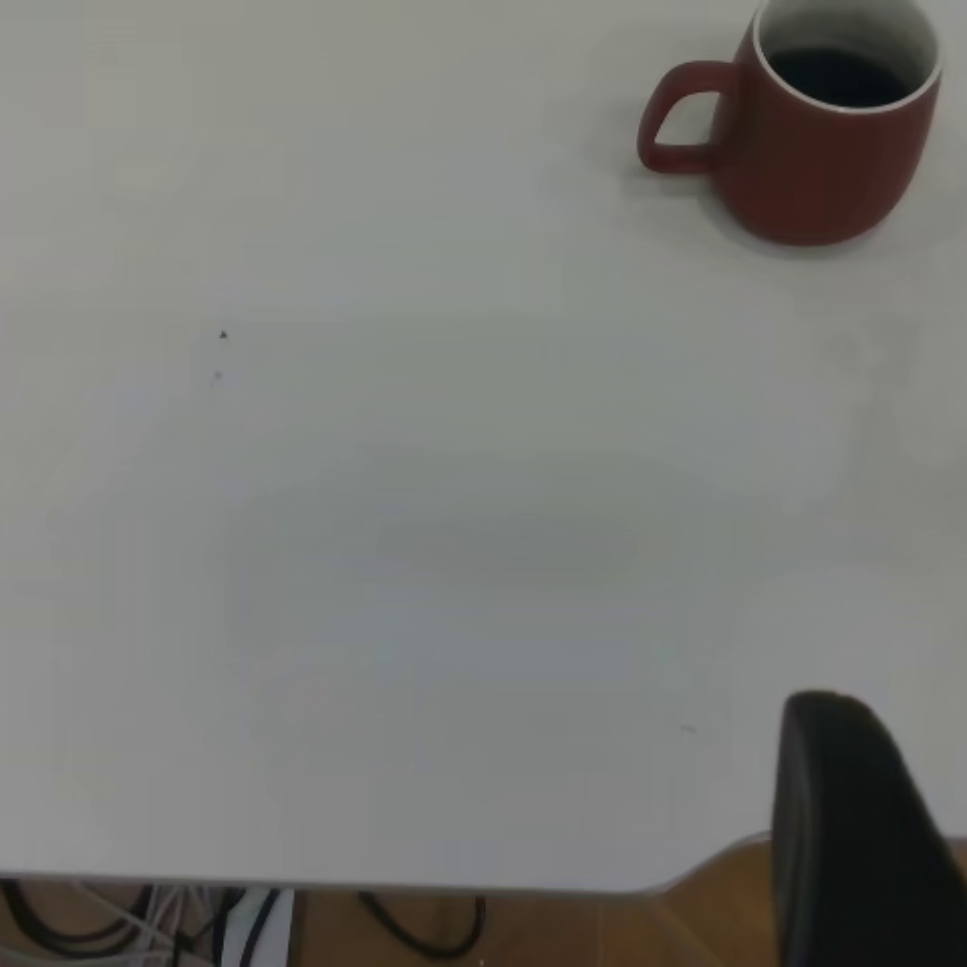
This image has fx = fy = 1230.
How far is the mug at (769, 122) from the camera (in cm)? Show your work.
Actual size: about 12.3 cm
Edges: (641, 122), (929, 122)
Size in the image = 929 - 641 = 288 px
Depth = focal length * actual size / size in the image = 1230 * 12.3 / 288 = 52.5 cm
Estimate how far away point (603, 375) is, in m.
0.541
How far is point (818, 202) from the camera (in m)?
0.542
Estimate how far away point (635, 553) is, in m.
0.505
